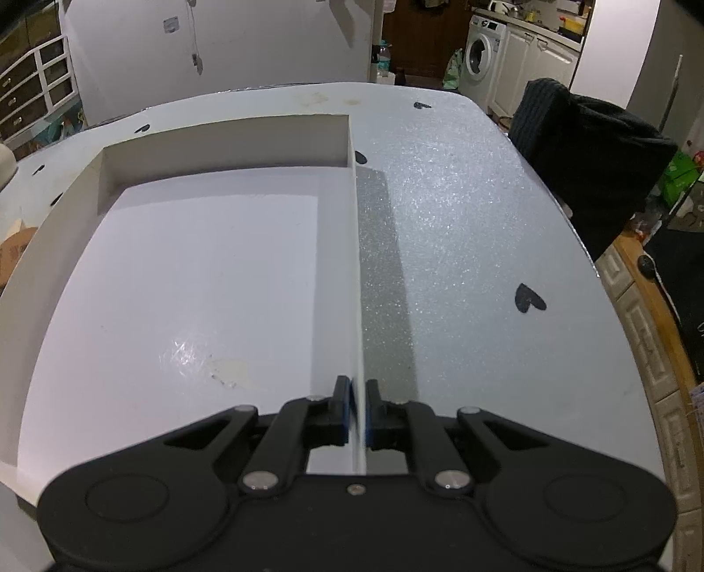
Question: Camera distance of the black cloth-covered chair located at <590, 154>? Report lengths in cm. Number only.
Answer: 35.5

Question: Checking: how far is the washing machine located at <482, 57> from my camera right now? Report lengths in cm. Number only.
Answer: 186.5

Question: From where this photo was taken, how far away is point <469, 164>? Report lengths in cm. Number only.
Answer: 31.4

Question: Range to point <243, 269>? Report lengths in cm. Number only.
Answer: 21.5

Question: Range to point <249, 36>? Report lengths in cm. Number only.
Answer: 73.9

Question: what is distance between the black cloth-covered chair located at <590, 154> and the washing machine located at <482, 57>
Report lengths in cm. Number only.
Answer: 235.4

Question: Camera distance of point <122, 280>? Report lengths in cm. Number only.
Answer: 20.5

